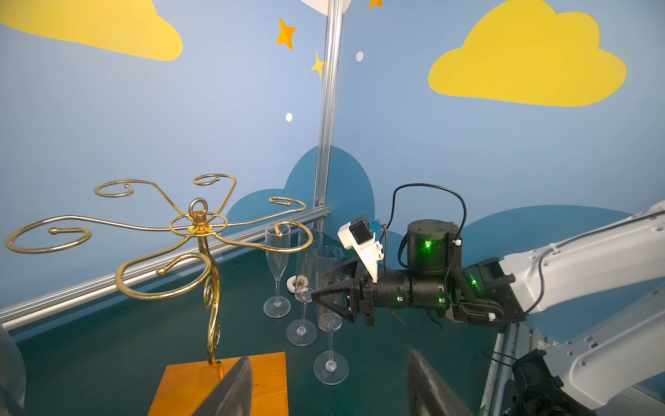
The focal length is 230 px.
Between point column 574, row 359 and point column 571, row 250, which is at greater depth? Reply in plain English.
Between point column 574, row 359 and point column 571, row 250, the greater distance from the camera belongs to point column 574, row 359.

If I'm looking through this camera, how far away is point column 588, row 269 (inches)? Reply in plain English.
Point column 588, row 269 lies at roughly 10.5 inches from the camera.

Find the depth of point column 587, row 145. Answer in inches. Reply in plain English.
The estimated depth of point column 587, row 145 from the camera is 18.8 inches.

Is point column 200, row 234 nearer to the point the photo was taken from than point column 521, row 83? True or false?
true

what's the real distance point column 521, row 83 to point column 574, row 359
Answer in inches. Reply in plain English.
The vector from point column 521, row 83 to point column 574, row 359 has a length of 20.3 inches.

